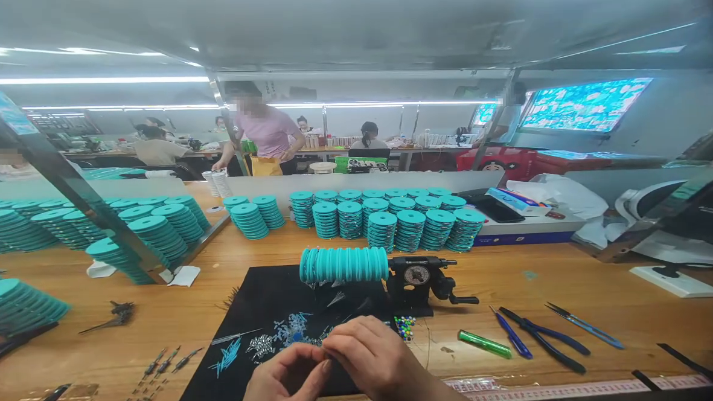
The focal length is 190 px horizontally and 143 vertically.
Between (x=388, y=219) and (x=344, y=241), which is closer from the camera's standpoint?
(x=388, y=219)

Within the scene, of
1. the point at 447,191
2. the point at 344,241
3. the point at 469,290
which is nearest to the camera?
the point at 469,290

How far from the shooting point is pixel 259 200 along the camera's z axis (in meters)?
0.66

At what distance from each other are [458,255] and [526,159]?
978 mm

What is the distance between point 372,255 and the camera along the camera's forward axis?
50.9cm

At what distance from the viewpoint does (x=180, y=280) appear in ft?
1.59

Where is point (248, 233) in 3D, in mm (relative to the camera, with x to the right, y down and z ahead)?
(-376, 150, 641)

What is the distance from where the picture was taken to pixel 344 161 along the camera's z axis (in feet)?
4.08

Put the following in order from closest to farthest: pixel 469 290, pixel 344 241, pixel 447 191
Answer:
pixel 469 290, pixel 344 241, pixel 447 191

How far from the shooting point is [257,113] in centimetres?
105.6

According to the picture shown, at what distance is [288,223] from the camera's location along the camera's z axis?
2.490 feet

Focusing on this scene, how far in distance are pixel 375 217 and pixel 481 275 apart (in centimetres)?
35.6

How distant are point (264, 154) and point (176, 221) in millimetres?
934

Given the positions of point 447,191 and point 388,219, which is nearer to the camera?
point 388,219

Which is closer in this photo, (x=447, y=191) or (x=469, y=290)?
(x=469, y=290)

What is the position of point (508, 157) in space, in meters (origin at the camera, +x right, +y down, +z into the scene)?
(0.874, -0.333, 1.149)

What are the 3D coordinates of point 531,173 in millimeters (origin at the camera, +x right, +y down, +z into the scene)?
(1002, -211, 1158)

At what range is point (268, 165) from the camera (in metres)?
0.91

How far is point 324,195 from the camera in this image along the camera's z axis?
2.219ft

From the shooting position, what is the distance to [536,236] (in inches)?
27.80

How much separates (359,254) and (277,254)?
0.28 m

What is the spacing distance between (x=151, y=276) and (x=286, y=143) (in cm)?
111.1

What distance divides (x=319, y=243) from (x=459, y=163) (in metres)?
1.13
